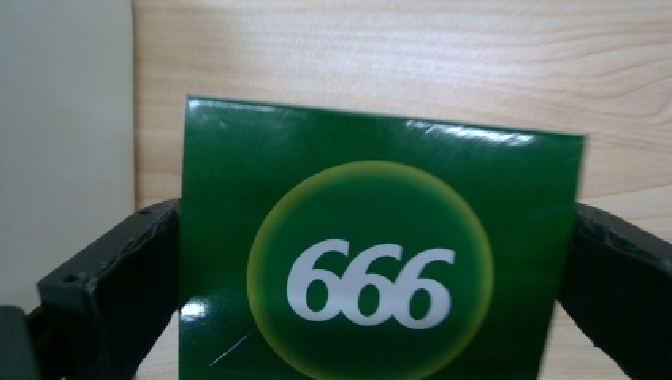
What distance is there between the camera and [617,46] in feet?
0.46

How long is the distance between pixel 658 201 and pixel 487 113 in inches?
3.46

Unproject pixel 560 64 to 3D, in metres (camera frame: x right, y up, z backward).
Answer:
(0.093, 0.052, -0.141)

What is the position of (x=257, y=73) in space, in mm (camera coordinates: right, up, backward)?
(-32, 47, -140)

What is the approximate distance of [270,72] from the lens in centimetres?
14.0

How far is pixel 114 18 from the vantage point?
0.440ft

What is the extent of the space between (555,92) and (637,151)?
0.150 ft

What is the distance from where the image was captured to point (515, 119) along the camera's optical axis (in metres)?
0.14

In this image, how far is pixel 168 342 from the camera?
15.9 cm

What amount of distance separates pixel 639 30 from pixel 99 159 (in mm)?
228

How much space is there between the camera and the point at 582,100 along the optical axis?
144mm

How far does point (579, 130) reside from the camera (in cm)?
14.6

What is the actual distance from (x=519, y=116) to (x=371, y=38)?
0.07 m

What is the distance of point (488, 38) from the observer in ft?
0.46

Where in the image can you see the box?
[381, 244]
